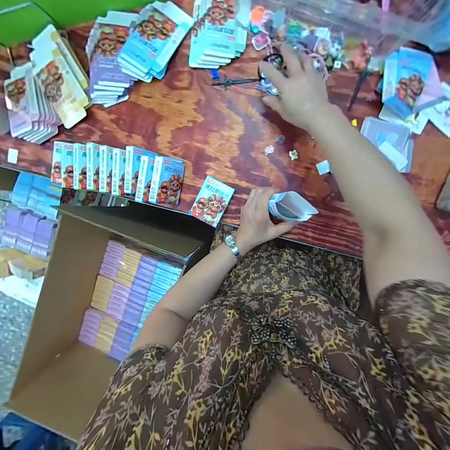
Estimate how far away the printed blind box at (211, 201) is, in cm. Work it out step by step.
Opposite edges: (221, 182), (201, 221)
Actual size ≈ 9.5 cm
Size in the image = √((221 − 201)² + (221 − 182)²) = 44 px
Focal length ≈ 210 px
Distance from the camera = focal length × actual size ÷ size in the image = 210 × 9.5 ÷ 44 = 45.3 cm
